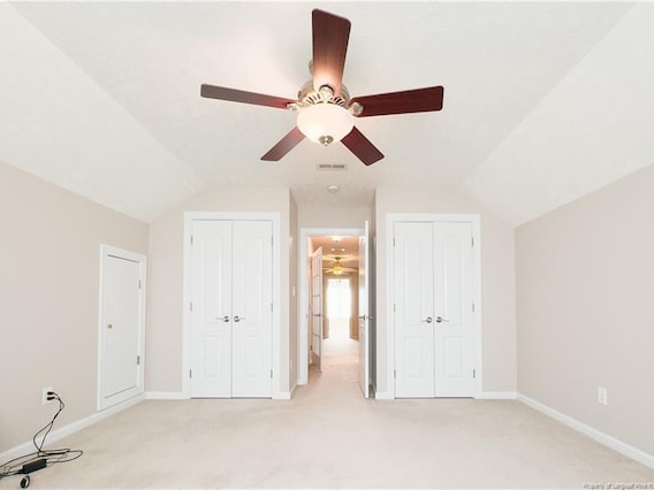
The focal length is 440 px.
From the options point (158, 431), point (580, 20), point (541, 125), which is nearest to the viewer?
point (580, 20)

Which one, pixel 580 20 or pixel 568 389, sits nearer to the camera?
pixel 580 20

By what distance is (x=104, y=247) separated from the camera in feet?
13.9

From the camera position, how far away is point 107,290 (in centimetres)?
432

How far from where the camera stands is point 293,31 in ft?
7.62

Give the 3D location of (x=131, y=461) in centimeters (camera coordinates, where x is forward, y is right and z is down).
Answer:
(312, -138, 153)

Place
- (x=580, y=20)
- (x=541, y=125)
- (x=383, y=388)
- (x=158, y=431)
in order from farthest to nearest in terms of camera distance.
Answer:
(x=383, y=388) → (x=158, y=431) → (x=541, y=125) → (x=580, y=20)

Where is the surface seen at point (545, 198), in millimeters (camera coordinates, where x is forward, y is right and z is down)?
(4069, 2056, -439)

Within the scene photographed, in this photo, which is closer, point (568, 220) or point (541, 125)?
point (541, 125)

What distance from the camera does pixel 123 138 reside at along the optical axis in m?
3.52

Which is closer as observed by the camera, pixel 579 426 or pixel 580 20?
pixel 580 20

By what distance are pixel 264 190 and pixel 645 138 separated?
374 cm

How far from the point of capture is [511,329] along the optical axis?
5005 mm

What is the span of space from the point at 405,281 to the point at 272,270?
1.58 m

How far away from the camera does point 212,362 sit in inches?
199

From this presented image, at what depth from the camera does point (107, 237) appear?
14.2 ft

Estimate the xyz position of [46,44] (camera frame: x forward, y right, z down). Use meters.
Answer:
(2.42, -1.53, -1.10)

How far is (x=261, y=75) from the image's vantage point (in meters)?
2.74

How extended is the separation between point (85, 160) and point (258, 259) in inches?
85.7

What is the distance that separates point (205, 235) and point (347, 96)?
3.28 m

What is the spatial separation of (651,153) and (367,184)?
2761mm

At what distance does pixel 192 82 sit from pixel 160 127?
2.69ft

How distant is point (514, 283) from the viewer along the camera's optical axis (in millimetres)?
5050
